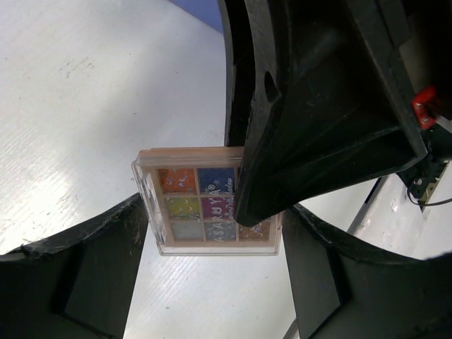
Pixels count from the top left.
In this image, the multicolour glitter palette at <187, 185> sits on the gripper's left.
